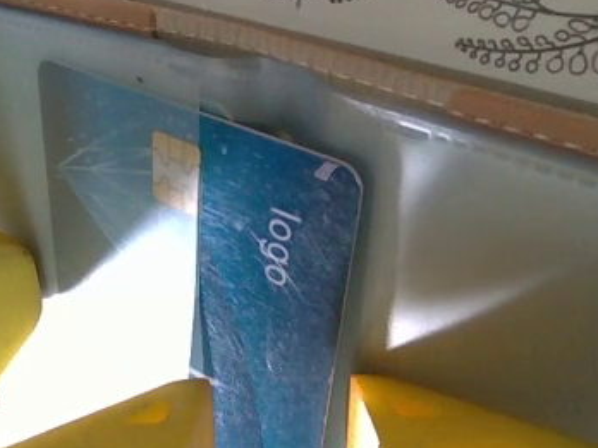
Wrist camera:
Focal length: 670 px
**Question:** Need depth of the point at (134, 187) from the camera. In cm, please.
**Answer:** 10.5

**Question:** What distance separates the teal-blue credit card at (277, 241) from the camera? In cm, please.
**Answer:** 9.3

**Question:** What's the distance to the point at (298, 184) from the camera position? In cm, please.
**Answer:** 8.7

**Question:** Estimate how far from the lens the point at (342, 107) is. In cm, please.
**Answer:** 8.1

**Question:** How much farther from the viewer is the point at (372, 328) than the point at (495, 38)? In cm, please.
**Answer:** 2.0

